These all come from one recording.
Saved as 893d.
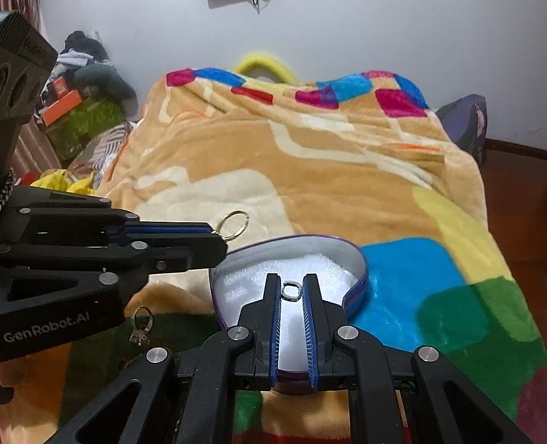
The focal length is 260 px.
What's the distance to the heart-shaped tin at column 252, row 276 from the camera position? Approximately 16.8 centimeters.
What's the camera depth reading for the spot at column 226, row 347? It's about 7.2 centimeters away.
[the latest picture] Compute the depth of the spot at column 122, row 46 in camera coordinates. Roughly 121.4 centimeters from the viewpoint.
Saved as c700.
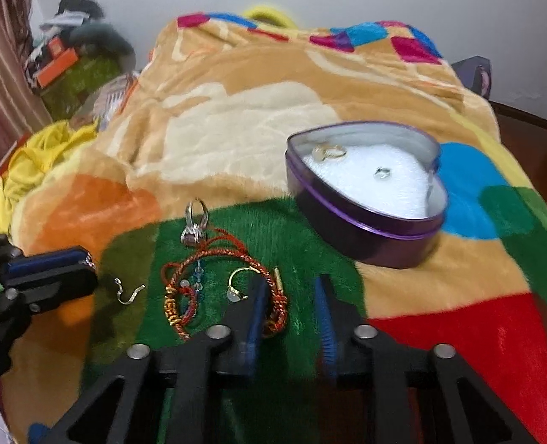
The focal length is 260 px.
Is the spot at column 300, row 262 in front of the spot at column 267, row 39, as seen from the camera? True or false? True
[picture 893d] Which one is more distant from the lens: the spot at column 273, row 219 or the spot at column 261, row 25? The spot at column 261, row 25 is the farther one.
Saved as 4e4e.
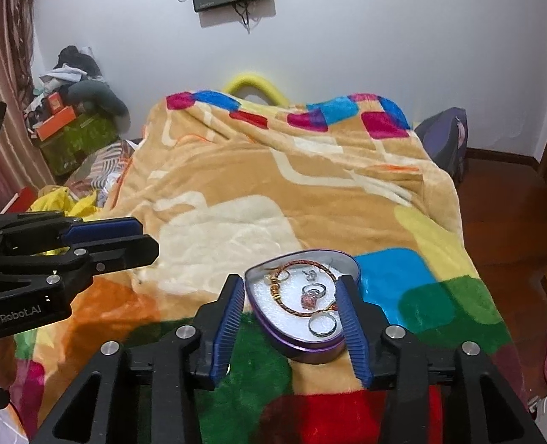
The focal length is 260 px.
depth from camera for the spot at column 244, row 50 The depth is 119.6 centimeters.
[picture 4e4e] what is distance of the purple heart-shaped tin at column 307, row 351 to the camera Roughly 16.7 centimeters.
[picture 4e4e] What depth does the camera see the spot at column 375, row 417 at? 13.3 centimeters, roughly.
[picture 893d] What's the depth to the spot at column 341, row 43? Around 106.1 centimeters.
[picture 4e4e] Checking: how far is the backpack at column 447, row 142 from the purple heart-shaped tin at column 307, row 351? I get 133.2 centimeters.
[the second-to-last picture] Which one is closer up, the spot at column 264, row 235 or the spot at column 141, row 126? The nearer one is the spot at column 264, row 235.
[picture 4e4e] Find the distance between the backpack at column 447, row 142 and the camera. 106.4 centimeters, roughly.
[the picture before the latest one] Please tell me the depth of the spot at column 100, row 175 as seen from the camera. It's roughly 18.8 centimeters from the lens.
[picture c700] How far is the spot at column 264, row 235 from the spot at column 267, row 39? Around 53.9 centimeters, point to point.
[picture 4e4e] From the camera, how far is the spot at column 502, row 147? It's about 123.7 centimeters away.
